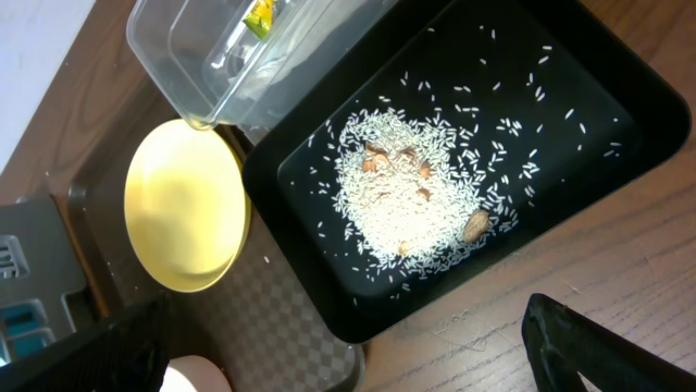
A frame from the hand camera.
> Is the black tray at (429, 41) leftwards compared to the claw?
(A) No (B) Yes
(A)
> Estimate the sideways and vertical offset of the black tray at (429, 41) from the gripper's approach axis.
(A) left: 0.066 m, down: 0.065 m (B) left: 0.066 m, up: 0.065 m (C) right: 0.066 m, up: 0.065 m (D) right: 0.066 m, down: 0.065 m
(C)
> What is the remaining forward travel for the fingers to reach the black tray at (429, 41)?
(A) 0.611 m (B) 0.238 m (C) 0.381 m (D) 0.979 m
(B)
